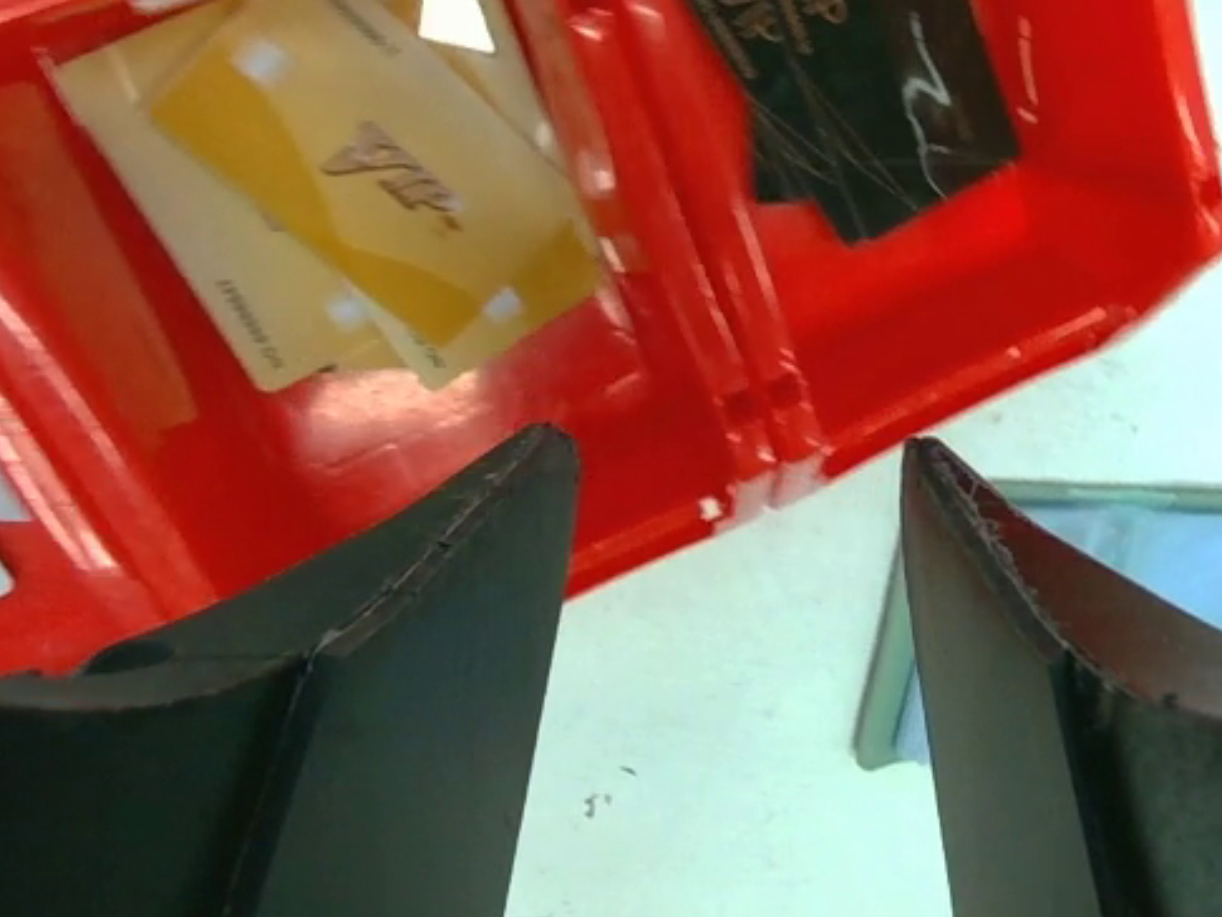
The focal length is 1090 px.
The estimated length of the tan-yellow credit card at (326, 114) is 0.10 m.
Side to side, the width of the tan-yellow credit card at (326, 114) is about 0.05 m.
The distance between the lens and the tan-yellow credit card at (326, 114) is 0.25 m.
